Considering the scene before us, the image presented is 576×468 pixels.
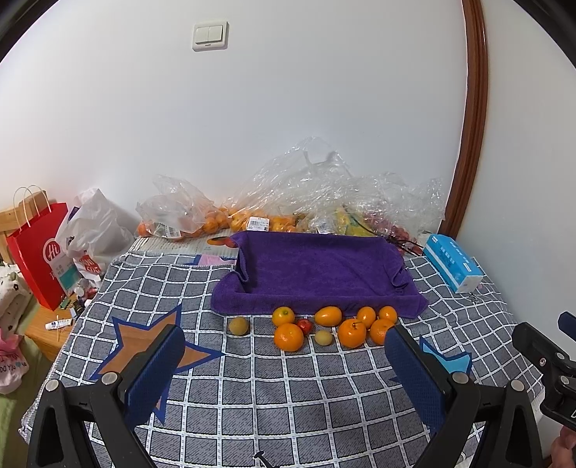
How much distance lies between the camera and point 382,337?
310mm

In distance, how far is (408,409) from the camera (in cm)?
21.5

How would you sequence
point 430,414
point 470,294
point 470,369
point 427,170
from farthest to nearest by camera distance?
point 427,170 → point 470,294 → point 470,369 → point 430,414

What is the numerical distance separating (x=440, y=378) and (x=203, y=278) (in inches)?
16.46

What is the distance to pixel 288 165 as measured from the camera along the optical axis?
54.7cm

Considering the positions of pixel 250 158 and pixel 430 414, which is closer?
pixel 430 414

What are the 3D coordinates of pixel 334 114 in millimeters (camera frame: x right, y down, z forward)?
(120, -313, 563)

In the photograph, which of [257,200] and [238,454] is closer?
[238,454]

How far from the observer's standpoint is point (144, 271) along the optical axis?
0.404m

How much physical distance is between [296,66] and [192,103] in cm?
27.4

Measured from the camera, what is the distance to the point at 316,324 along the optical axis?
0.353 meters

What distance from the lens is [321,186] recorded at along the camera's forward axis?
59.3 cm

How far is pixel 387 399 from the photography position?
229mm

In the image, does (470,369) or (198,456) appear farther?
(470,369)

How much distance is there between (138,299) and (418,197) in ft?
2.387

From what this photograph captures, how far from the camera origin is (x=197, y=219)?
45.8 cm

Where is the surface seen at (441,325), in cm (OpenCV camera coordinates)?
(27.0, 15.3, 33.4)

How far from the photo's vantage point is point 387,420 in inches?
8.10

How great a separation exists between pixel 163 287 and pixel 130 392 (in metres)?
0.383

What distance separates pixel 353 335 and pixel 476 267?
1.247ft

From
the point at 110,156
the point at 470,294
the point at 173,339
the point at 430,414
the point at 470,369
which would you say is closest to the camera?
the point at 430,414

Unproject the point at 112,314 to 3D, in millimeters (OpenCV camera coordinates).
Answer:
(-294, 126, 305)

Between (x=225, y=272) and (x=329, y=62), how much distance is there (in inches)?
22.21
